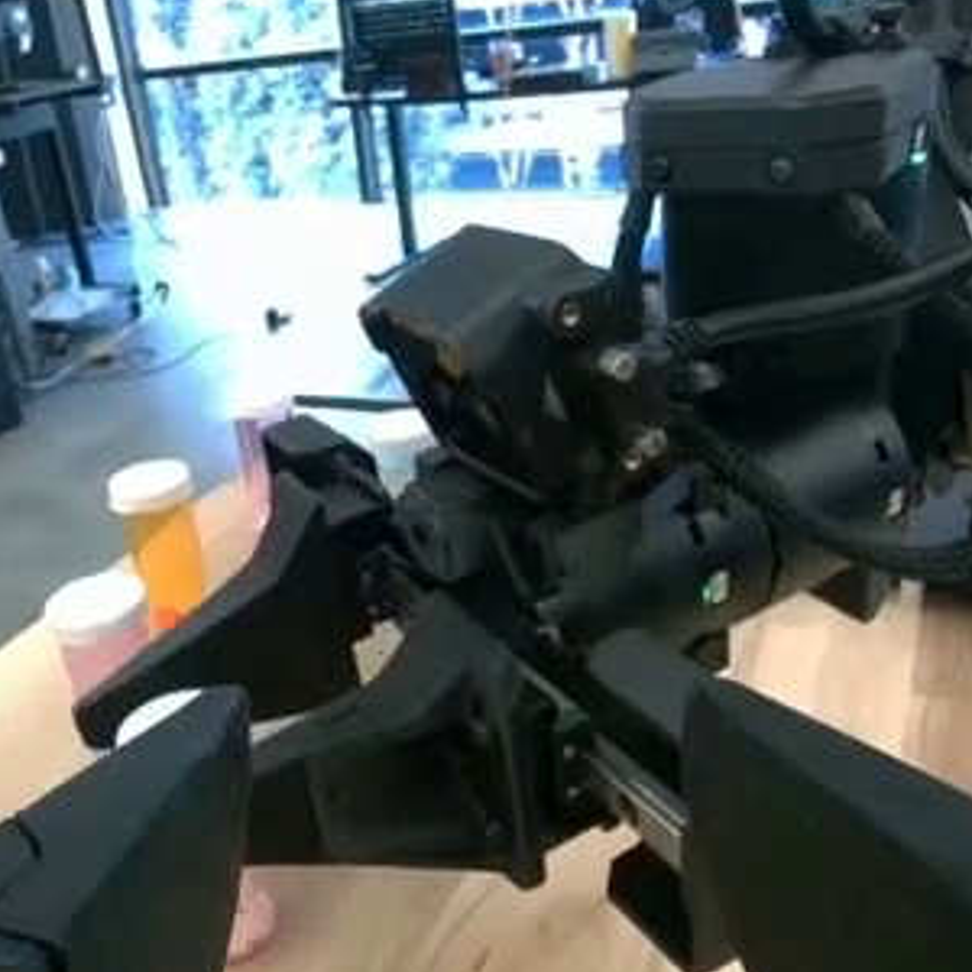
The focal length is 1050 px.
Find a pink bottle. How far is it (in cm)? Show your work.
Pixel: (92, 617)
Endpoints: (63, 645), (145, 613)
Size in pixels = sqrt((145 - 63)^2 + (645 - 613)^2) = 88 px
Real size ≈ 2.2 cm
Distance from the camera = focal length * real size / size in pixels = 1050 * 2.2 / 88 = 26.2 cm
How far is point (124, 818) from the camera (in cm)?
7.4
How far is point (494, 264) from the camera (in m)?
0.217
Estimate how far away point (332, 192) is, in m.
4.878
